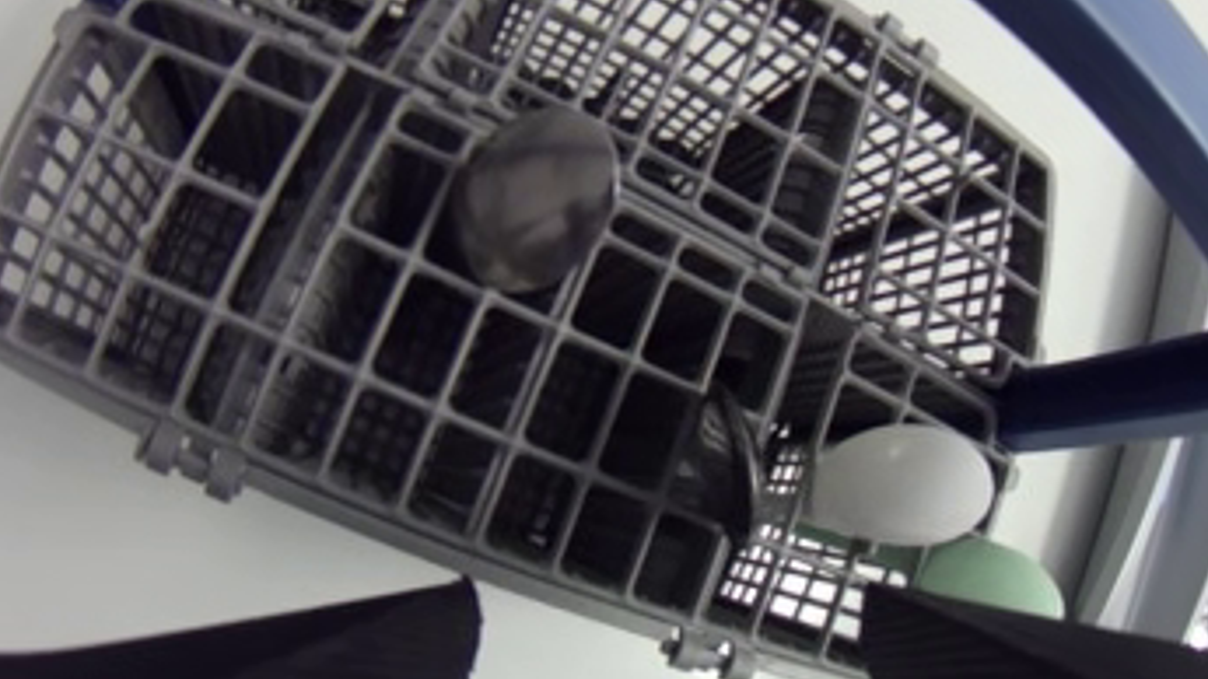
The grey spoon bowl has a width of 3.3 cm.
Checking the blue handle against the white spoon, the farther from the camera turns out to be the white spoon.
